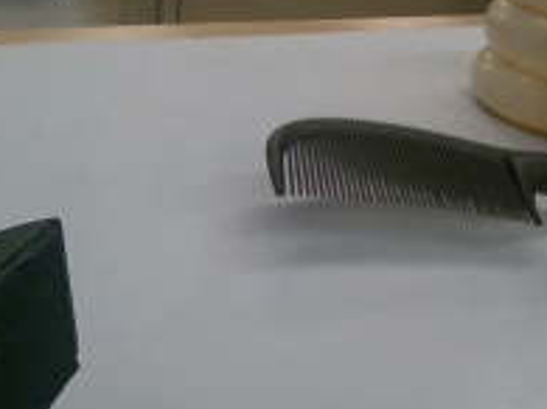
* **estimated depth of the comb near <416, 169>:** 25.3 centimetres
* **the spot at pixel <225, 362> camera depth:** 18.9 centimetres
* **the spot at pixel <279, 40> depth:** 46.2 centimetres
* **range the spot at pixel <545, 390> to the comb near <416, 169>:** 10.2 centimetres
